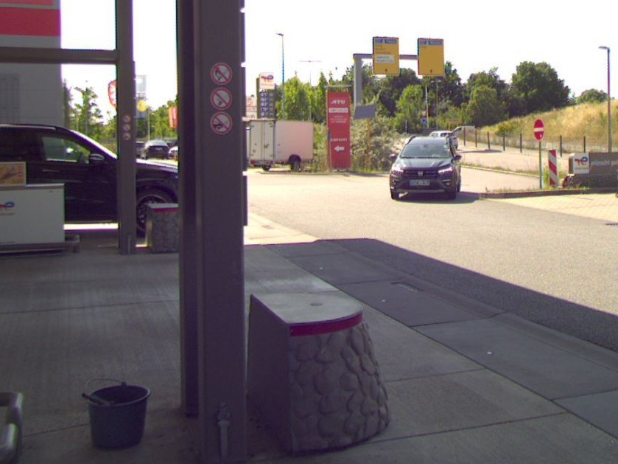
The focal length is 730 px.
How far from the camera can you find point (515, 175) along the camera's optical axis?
32545mm

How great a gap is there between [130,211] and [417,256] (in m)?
3.90

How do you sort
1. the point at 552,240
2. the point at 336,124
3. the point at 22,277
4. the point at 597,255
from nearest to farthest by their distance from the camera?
the point at 22,277
the point at 597,255
the point at 552,240
the point at 336,124

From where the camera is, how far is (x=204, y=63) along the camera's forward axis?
3.40 m

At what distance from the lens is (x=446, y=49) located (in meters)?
58.6

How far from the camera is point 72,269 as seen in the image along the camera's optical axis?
9.03 metres

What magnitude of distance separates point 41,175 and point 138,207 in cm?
155

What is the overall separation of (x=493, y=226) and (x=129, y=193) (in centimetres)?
629

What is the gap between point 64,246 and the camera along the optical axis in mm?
9995

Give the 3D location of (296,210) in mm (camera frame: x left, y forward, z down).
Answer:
(253, 16408, -474)

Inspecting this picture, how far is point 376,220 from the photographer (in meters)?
14.3

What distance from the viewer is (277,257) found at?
989 centimetres

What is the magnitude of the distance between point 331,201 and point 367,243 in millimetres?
7966

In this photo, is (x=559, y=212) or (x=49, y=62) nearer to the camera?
(x=49, y=62)

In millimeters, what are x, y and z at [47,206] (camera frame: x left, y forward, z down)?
(3468, 10075, -345)

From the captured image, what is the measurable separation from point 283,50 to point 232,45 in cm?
4321

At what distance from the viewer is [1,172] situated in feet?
33.3

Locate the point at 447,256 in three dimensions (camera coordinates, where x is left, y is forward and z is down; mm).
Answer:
(-1838, 9651, 309)

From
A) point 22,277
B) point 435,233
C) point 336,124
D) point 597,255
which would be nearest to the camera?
point 22,277

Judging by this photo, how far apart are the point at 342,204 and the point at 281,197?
2.96 metres

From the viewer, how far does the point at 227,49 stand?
341 centimetres

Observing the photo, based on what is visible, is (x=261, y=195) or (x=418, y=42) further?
(x=418, y=42)
